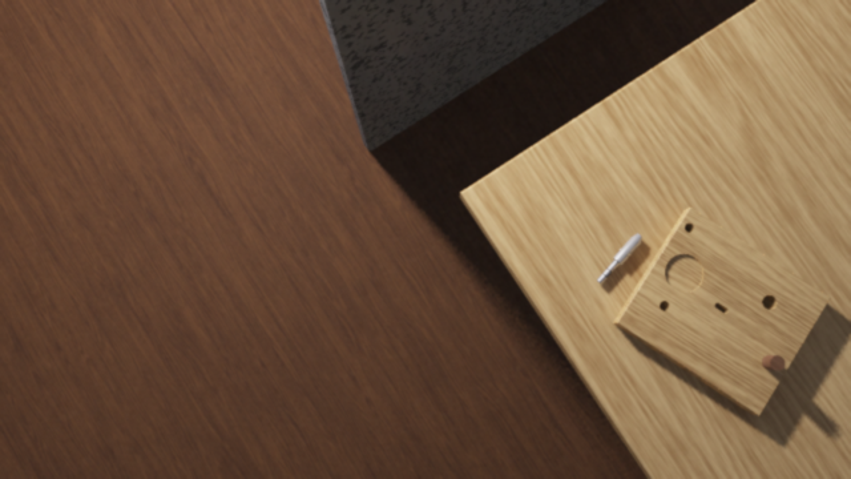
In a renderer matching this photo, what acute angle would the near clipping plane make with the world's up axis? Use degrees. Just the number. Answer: 83
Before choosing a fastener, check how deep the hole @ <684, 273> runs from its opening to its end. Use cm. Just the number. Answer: 0.3
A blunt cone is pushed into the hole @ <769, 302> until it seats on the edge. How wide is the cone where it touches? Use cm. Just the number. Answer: 1.5
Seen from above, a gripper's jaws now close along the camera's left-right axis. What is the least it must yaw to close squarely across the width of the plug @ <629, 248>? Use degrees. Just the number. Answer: 42
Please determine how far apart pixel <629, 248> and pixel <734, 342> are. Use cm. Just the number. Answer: 14.3
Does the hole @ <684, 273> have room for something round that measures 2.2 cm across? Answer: Yes
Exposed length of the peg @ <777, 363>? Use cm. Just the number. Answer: 2.1
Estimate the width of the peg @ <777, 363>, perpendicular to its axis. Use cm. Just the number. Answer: 1.5
